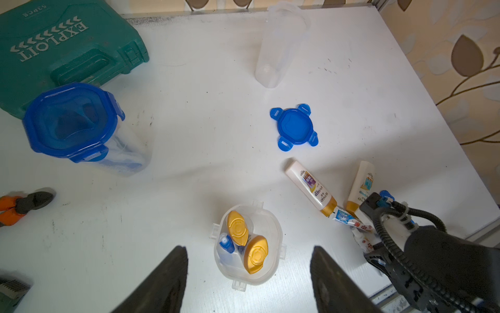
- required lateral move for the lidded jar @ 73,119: Left.
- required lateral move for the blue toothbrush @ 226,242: Left.
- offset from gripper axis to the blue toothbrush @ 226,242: Left by 27 millimetres; down by 94 millimetres.
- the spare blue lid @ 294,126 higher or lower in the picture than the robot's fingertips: Higher.
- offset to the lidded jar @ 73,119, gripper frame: Left by 221 millimetres; up by 28 millimetres; forward by 153 millimetres.
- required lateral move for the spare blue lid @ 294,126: Right.
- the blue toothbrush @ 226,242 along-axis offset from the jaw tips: 81 millimetres.
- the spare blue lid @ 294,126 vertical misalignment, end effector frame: Down by 37 millimetres.
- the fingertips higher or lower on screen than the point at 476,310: Higher.
